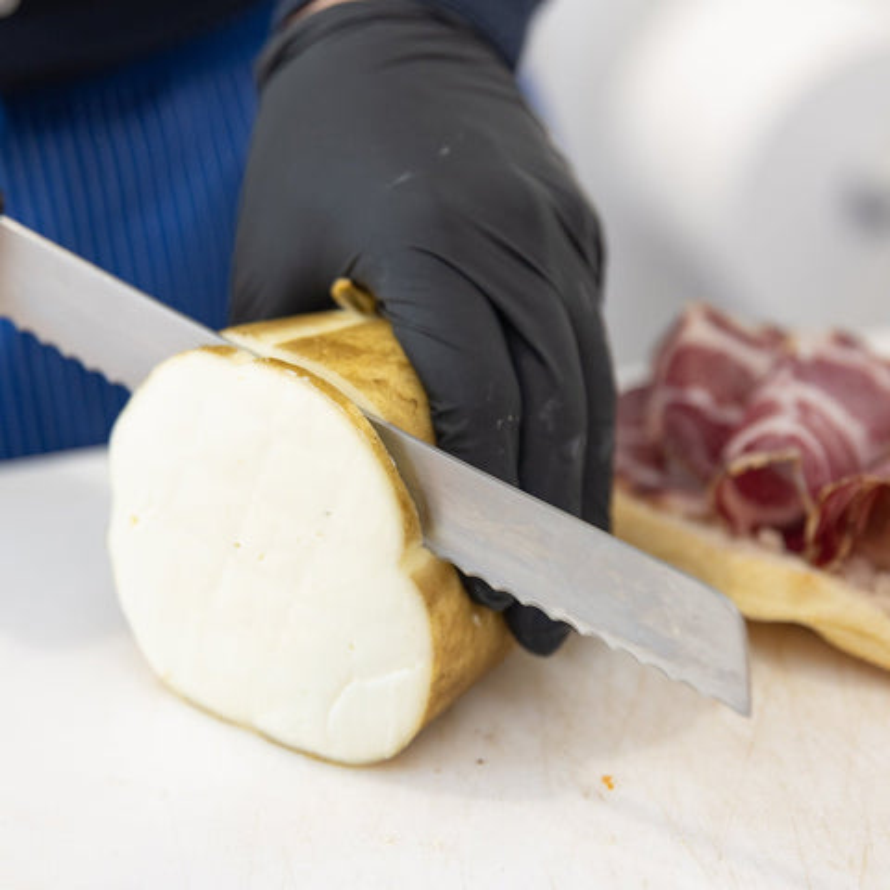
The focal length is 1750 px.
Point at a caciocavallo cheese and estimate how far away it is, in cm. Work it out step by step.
Location: (292, 542)
Opposite edges: (217, 349), (373, 761)
Size in pixels = √((373 - 217)² + (761 - 349)²) = 441 px
True size ≈ 11.0 cm
Depth = focal length × true size / size in pixels = 1750 × 11.0 / 441 = 43.7 cm
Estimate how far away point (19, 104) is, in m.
0.60
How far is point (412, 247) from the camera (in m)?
0.45
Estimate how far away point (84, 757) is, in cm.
44.6
